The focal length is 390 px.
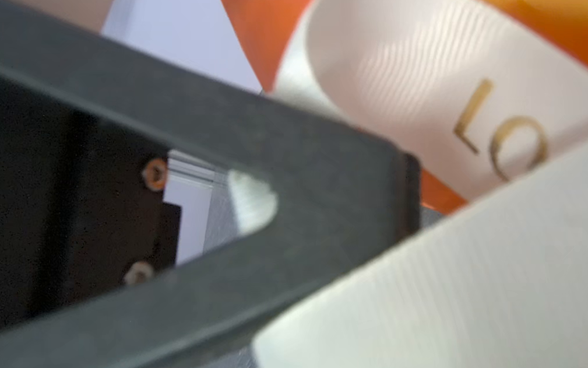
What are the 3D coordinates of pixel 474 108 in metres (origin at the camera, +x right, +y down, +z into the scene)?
(0.026, -0.010, 0.052)

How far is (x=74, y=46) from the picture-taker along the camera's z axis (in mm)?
60

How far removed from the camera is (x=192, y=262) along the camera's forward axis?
0.164 feet

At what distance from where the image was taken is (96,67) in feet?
0.191

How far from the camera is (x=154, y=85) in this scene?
56 mm

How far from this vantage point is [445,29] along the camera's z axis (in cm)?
5.2

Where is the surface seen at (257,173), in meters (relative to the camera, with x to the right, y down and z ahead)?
(-0.004, -0.001, 0.050)

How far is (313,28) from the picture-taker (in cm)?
5.5

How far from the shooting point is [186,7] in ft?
1.665

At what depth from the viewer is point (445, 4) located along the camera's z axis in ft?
0.167

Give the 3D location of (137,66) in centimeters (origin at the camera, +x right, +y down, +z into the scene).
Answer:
(-1.9, -1.4, 5.7)

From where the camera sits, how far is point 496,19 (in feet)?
0.157
